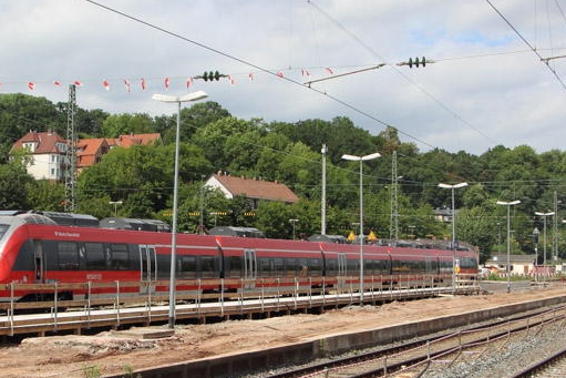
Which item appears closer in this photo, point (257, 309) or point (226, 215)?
point (257, 309)

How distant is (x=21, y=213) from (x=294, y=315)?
476 inches

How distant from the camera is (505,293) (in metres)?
63.0

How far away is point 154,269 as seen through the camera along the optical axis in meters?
31.5

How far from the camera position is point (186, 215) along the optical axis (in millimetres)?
77447

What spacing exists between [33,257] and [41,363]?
9.44 meters

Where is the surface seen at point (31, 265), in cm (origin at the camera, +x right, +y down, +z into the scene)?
(-787, 239, 2601)

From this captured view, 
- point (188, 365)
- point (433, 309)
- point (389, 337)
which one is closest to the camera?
point (188, 365)

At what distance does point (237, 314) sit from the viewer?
30826 millimetres

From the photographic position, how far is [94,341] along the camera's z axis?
64.9 feet

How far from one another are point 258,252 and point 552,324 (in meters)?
12.9

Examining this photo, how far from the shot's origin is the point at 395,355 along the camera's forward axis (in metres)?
23.4

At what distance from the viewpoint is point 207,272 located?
3459 centimetres

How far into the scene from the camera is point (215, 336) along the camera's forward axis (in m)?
24.2

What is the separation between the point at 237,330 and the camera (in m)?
26.0

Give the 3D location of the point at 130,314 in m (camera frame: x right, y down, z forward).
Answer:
(-4.53, 3.71, 24.76)

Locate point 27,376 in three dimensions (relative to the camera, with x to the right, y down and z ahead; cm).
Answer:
(-479, 351, 1542)

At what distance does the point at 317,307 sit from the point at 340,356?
52.1ft

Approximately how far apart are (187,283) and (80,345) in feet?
38.0

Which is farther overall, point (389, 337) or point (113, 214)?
point (113, 214)

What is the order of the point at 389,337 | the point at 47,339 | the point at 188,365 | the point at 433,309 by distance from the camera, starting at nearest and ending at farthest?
the point at 188,365 → the point at 47,339 → the point at 389,337 → the point at 433,309

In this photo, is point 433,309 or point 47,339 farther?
point 433,309

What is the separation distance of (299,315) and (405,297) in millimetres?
17283
